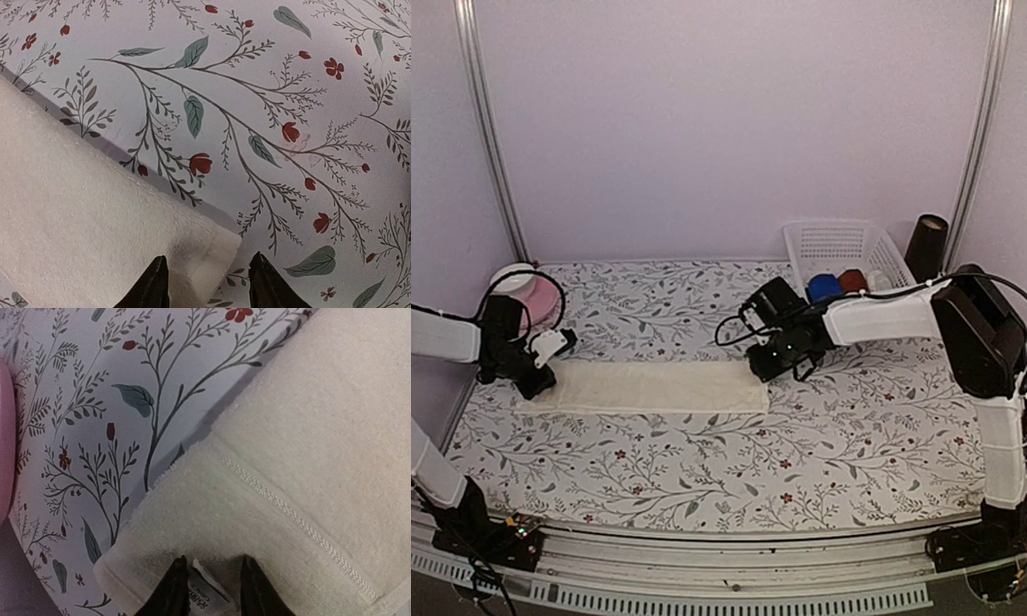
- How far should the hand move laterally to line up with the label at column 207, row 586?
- Left 0.004 m.
